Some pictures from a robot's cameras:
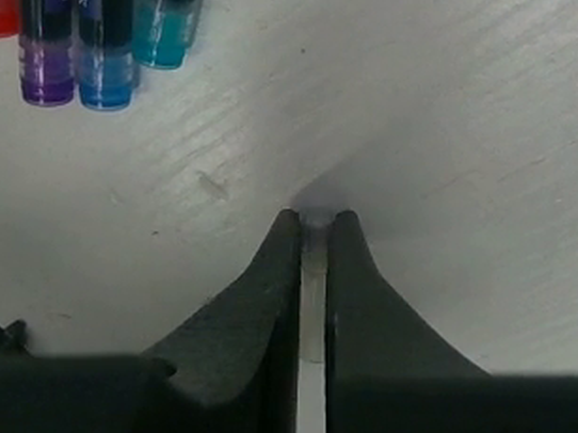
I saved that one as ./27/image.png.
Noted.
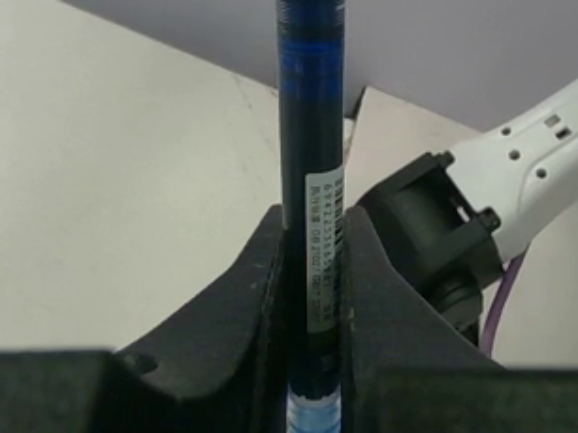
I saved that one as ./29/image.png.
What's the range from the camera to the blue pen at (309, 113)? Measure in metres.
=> 0.105 metres.
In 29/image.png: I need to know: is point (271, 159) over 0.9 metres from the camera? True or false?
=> False.
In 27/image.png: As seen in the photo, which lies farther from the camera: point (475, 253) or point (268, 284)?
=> Point (475, 253).
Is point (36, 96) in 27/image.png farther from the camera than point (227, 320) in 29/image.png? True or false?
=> True.
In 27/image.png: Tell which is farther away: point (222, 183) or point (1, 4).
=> Point (222, 183).
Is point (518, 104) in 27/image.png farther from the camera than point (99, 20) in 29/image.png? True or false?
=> False.
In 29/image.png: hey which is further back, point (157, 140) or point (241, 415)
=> Point (157, 140).
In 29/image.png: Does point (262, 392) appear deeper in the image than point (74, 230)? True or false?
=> False.
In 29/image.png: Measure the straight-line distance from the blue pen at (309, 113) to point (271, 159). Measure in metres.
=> 0.520 metres.
